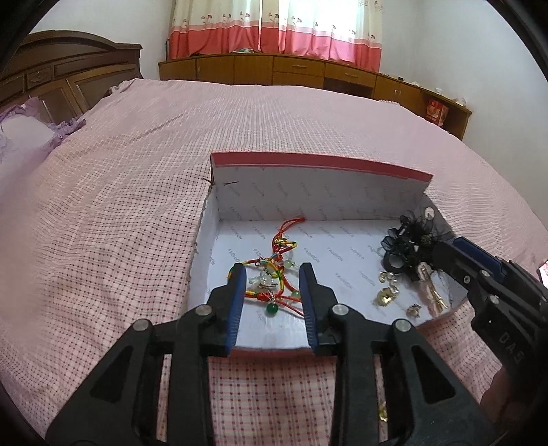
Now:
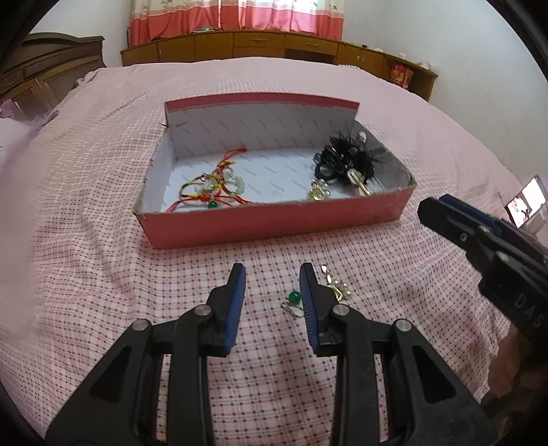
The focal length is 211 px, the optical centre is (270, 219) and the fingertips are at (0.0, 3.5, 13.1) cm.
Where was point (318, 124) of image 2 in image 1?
[387, 196]
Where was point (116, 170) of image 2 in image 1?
[146, 227]
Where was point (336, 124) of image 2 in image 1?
[406, 197]
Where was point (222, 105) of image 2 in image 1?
[284, 166]
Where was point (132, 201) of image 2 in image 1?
[167, 281]
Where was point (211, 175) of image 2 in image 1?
[268, 262]
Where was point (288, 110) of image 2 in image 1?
[358, 178]
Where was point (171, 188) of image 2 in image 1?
[215, 267]
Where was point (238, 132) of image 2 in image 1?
[298, 199]
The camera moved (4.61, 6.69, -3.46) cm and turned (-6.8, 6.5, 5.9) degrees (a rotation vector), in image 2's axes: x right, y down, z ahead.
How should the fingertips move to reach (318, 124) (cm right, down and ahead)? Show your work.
Same point in image 1: (387, 196)
Lens distortion: too large to triangulate
Depth by eye ≈ 28.1 cm
Right of the camera ≈ 7.1 cm
Down from the camera ≈ -13.8 cm
Offset = (right, down, depth) - fingertips = (7.1, -13.8, 28.1) - (0.0, 3.5, 13.1) = (7.1, -17.3, 15.0) cm
Between the fingers? no
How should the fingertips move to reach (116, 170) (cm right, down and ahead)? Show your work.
Same point in image 1: (146, 227)
Lens distortion: too large to triangulate
Depth by eye ≈ 22.4 cm
Right of the camera ≈ -20.7 cm
Down from the camera ≈ -6.6 cm
Offset = (right, down, depth) - fingertips = (-20.7, -6.6, 22.4) - (0.0, 3.5, 13.1) = (-20.7, -10.1, 9.3) cm
Between the fingers? no
